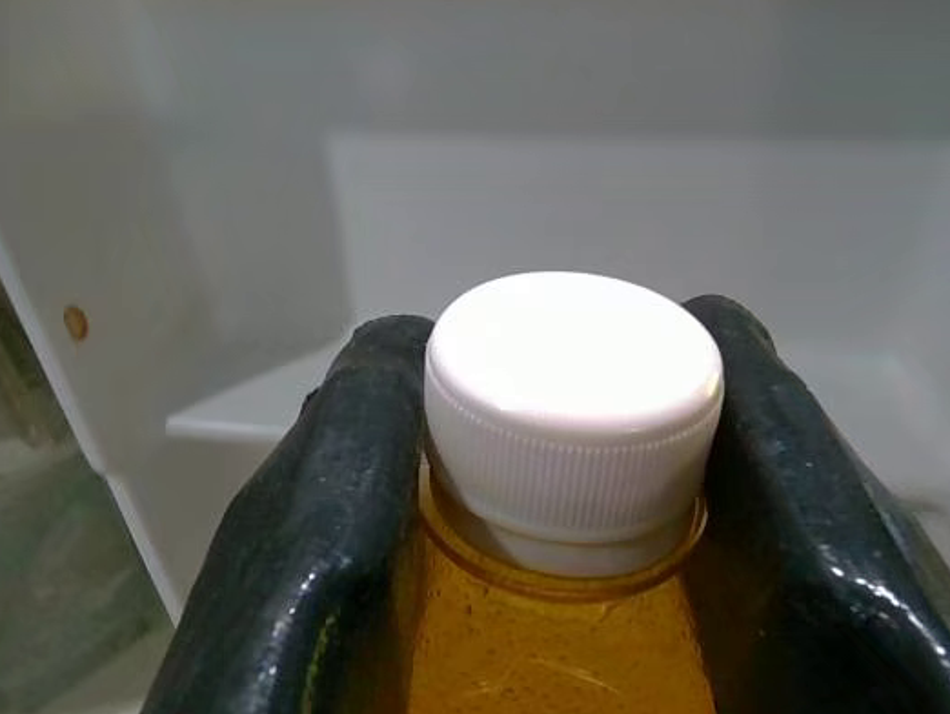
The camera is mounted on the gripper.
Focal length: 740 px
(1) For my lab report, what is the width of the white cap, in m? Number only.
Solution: 0.027
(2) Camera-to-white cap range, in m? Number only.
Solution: 0.063
